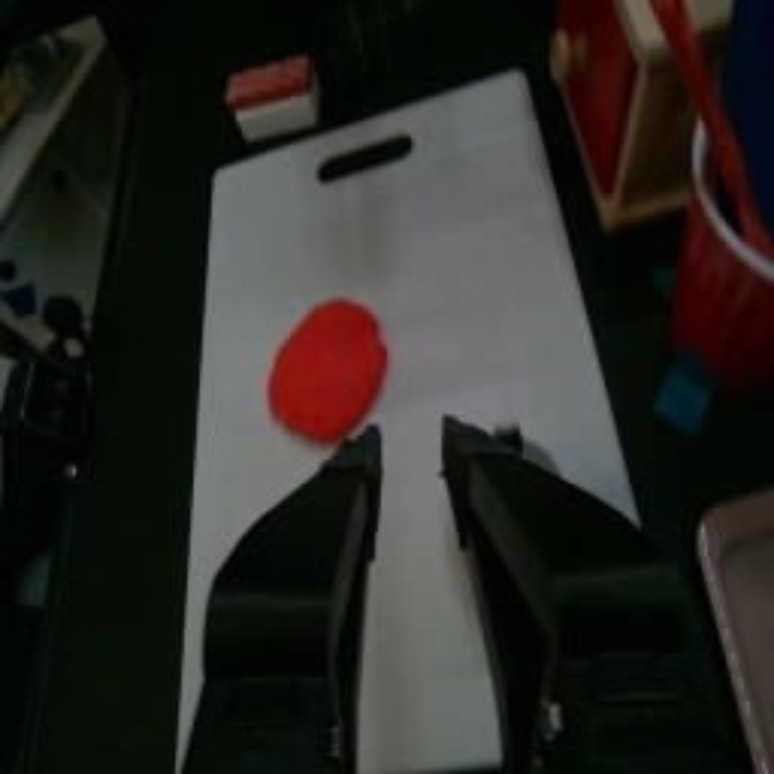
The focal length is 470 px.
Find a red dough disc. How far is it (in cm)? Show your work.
Pixel: (328, 376)
Edge pixels: (287, 342), (371, 397)
Span in the image = √((371 − 287)² + (397 − 342)²) = 100 px
Physical span ≈ 7.1 cm
Depth = focal length × physical span / span in the image = 470 × 7.1 / 100 = 33.4 cm
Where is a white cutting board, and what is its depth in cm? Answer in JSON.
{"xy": [458, 246], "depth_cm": 33.6}
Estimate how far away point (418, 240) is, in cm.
34.6
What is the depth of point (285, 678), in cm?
7.0
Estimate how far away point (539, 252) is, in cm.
31.9
